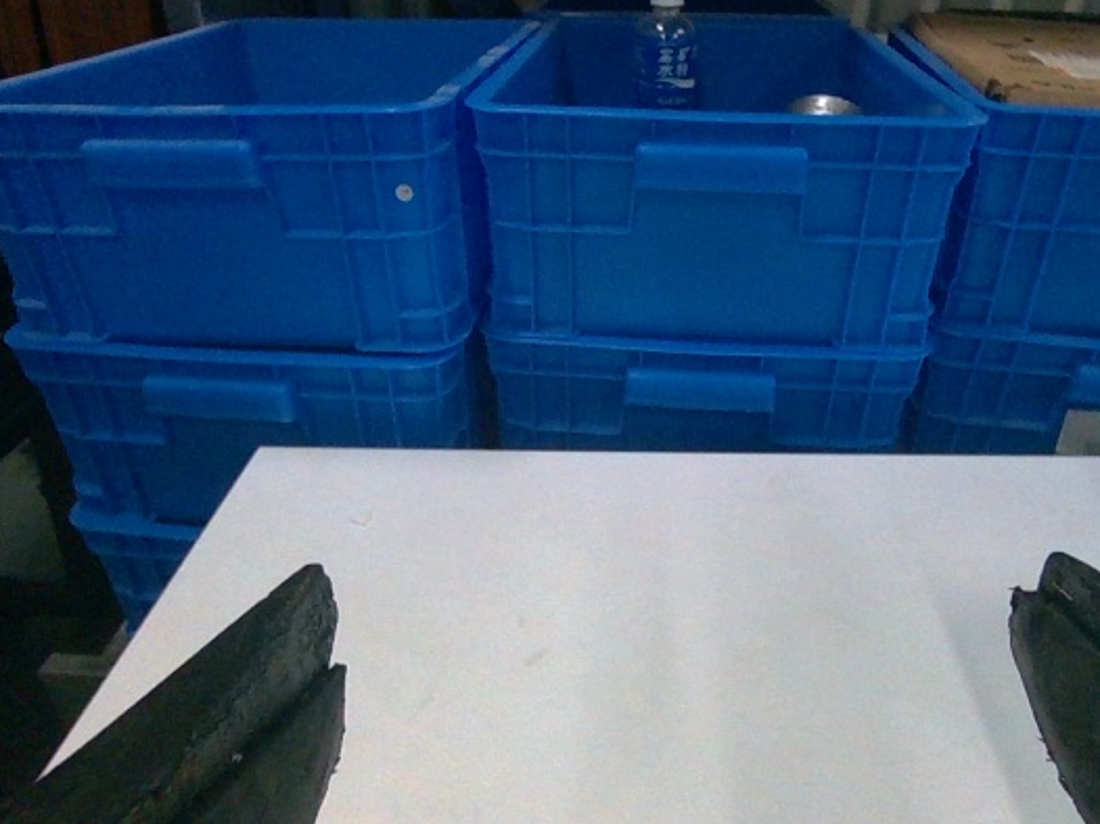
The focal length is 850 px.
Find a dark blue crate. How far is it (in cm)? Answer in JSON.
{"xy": [159, 425], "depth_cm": 60.1}
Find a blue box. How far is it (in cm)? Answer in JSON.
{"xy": [735, 218], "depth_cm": 54.0}
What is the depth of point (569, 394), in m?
0.615
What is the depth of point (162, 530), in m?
0.649
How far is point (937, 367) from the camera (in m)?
0.630
